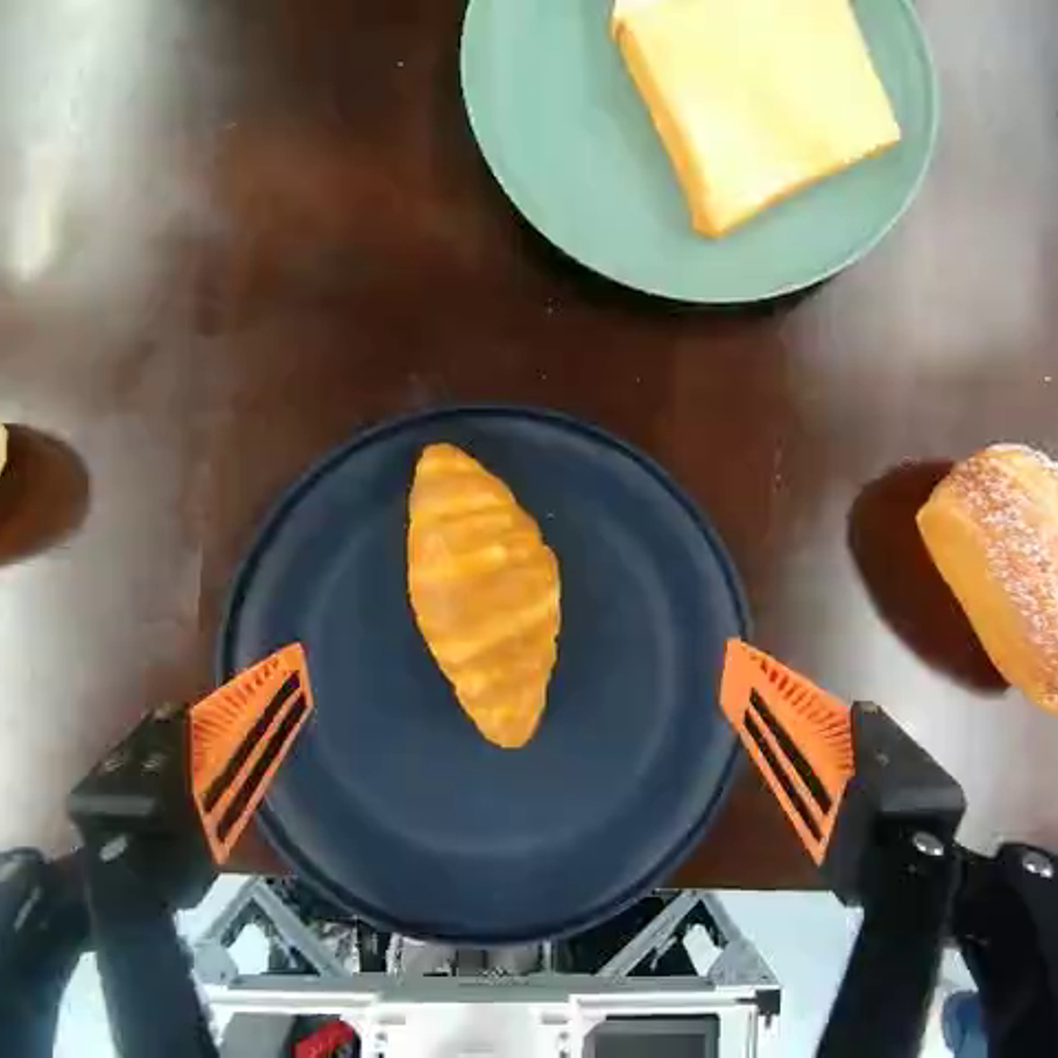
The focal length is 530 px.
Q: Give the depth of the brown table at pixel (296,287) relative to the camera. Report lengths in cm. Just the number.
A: 27.9
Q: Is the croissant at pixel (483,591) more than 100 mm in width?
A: no
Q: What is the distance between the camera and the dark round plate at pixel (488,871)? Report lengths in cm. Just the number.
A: 26.1
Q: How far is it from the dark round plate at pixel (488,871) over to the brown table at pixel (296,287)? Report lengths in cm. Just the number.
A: 31.6
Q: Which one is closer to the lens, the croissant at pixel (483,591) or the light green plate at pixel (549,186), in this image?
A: croissant
